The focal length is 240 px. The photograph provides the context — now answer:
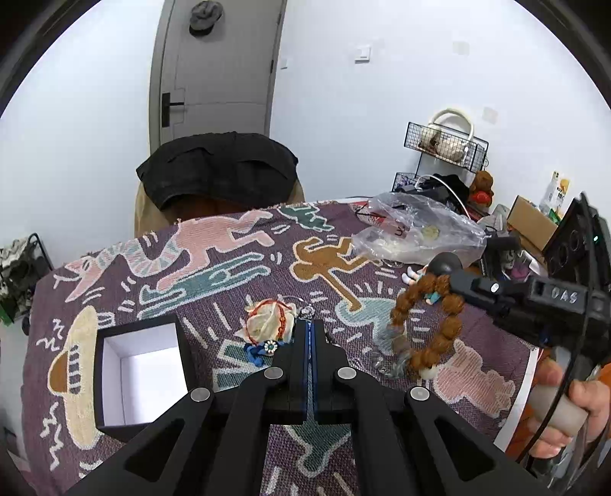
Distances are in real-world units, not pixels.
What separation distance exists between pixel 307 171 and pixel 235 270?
1.184m

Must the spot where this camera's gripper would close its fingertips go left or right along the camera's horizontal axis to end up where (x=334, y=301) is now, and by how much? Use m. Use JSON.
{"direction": "right", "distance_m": 0.040}

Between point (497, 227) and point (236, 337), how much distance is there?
636 mm

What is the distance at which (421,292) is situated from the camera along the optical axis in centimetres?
19.3

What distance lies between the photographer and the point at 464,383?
239 mm

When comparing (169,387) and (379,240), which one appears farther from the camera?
(379,240)

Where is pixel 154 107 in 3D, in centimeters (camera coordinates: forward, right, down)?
(97.6, -95.5, -98.6)

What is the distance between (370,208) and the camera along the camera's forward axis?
0.490 metres

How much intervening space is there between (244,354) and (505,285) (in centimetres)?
27.0

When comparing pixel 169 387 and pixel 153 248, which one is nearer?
pixel 169 387

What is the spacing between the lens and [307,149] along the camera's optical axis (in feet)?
4.313

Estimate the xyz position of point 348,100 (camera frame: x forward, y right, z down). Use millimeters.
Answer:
(951, 203, -820)

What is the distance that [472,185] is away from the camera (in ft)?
1.955

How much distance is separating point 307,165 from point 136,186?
1.166 m

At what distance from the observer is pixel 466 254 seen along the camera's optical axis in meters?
0.376

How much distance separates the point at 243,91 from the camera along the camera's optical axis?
127.5cm

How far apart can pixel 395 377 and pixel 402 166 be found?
2.888 ft

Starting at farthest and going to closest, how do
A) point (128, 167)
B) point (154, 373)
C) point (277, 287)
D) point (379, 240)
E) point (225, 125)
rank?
point (225, 125)
point (128, 167)
point (379, 240)
point (277, 287)
point (154, 373)

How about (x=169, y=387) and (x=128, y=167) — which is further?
(x=128, y=167)

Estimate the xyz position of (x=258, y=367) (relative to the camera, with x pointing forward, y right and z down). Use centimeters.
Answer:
(24.4, -5.5, 11.5)

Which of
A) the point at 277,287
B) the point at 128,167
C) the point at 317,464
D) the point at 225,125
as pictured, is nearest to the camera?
the point at 317,464

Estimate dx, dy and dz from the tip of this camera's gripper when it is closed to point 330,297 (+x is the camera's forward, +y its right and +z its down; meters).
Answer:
(0.221, 0.034, 0.013)

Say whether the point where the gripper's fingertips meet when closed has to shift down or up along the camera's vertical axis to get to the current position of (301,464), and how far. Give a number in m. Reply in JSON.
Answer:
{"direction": "down", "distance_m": 0.152}

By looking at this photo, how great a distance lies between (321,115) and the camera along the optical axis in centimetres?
112.8

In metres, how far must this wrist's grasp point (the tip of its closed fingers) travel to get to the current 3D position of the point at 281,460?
0.155

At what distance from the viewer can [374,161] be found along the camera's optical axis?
977mm

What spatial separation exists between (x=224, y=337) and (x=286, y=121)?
1549 mm
